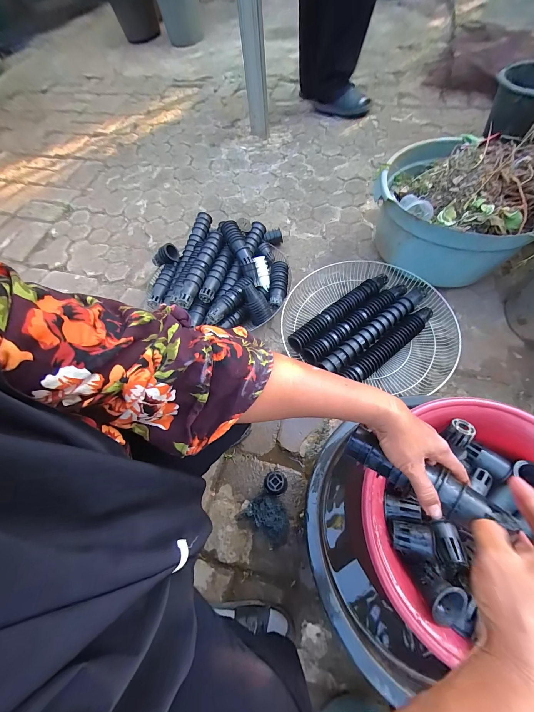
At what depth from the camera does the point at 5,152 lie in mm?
1430

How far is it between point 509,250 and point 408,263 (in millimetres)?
214

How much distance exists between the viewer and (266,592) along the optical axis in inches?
20.68

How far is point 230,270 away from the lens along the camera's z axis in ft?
2.57

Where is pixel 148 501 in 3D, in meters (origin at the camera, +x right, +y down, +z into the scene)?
(-0.115, 0.142, 0.259)

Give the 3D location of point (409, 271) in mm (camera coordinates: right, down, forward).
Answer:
(409, -243, 765)

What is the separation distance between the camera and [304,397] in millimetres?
258

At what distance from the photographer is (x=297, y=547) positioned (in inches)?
21.93

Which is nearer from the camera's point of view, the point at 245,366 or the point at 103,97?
the point at 245,366

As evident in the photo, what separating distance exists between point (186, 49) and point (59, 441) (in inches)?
94.68

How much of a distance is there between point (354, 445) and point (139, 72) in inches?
91.68

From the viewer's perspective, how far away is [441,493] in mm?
285

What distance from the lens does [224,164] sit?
1164mm

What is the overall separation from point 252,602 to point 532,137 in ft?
4.10

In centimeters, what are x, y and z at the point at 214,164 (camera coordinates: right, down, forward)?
(-23.3, -84.3, 117.0)

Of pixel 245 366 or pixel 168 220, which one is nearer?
pixel 245 366

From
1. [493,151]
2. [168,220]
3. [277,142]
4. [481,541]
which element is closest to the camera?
[481,541]

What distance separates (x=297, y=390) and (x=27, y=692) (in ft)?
0.76

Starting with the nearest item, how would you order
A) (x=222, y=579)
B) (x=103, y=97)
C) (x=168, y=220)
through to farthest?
1. (x=222, y=579)
2. (x=168, y=220)
3. (x=103, y=97)

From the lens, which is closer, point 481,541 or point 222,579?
point 481,541

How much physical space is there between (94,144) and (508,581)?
1.94 meters

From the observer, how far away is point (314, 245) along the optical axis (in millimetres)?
917

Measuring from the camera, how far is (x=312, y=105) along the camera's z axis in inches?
52.29
